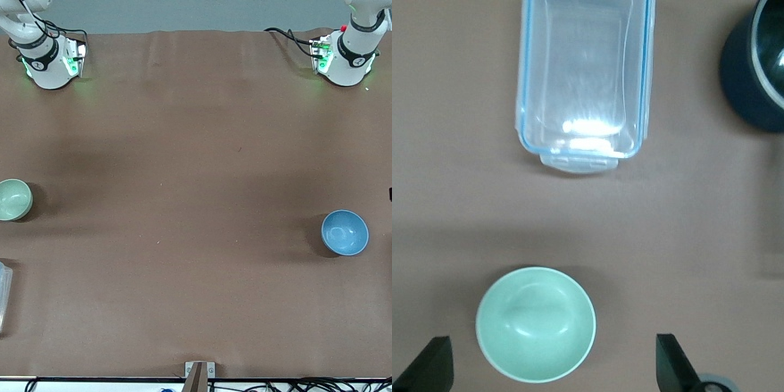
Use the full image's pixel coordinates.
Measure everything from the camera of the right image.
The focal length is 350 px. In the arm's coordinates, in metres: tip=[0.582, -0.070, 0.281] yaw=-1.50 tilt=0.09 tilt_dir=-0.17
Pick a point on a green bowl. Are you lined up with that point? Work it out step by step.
Green bowl: pixel (537, 325)
Going straight down, the gripper lands at: (562, 255)
Error right in the picture ≈ -0.034 m
Error up in the picture ≈ -0.088 m
Picture right, in the arm's axes = (cos(yaw), sin(yaw)) = (cos(-1.50), sin(-1.50)) = (0.071, -0.997)
Picture up, in the arm's axes = (-sin(yaw), cos(yaw)) = (0.997, 0.071)
Move = error right × picture right + error up × picture up = -0.034 × (0.071, -0.997) + (-0.088) × (0.997, 0.071) = (-0.090, 0.028) m
New position = tip + move = (0.582, -0.070) + (-0.090, 0.028) = (0.492, -0.042) m
Length of the move = √((-0.090)² + 0.028²) = 0.094 m
Lined up (within 0.02 m)? 0.094 ≥ 0.02, so no
